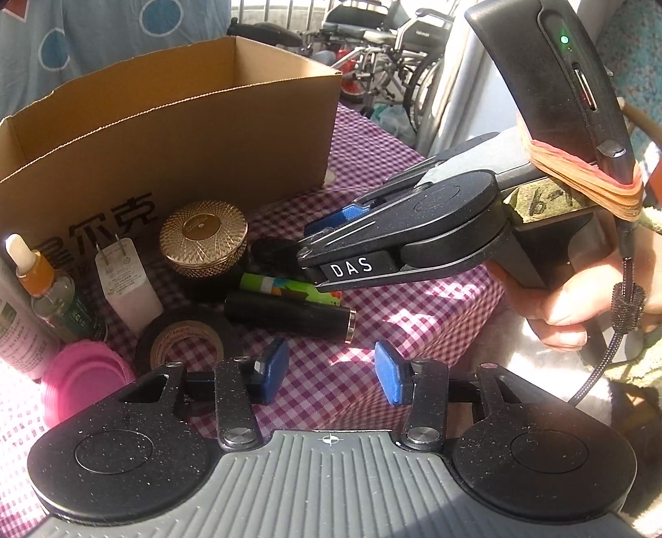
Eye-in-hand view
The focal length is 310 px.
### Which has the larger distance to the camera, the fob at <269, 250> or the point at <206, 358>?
the fob at <269, 250>

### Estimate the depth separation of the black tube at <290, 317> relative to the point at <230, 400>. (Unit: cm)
9.5 cm

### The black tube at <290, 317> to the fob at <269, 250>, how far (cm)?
5.4 cm

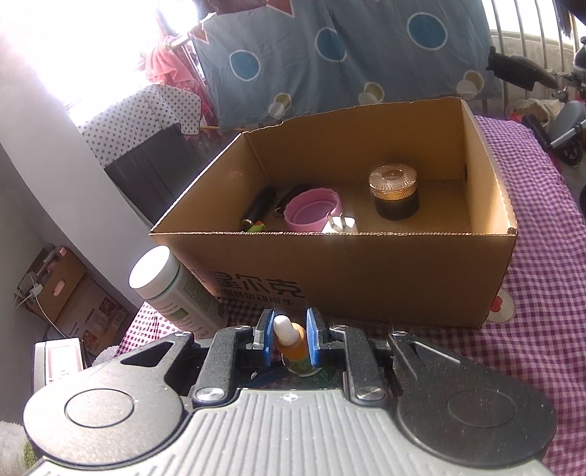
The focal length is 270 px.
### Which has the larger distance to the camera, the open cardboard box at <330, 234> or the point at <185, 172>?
the point at <185, 172>

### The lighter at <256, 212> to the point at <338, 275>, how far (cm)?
21.4 cm

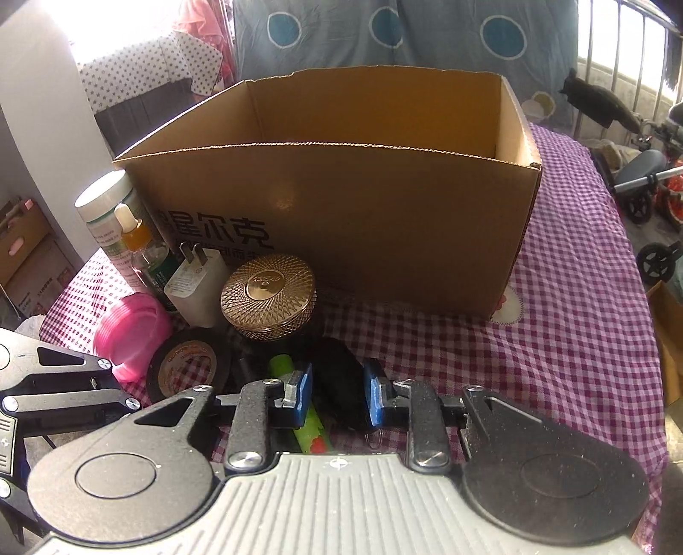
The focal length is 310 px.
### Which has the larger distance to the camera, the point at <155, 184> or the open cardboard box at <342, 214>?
the point at <155, 184>

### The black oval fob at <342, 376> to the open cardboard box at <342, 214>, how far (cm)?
8.2 cm

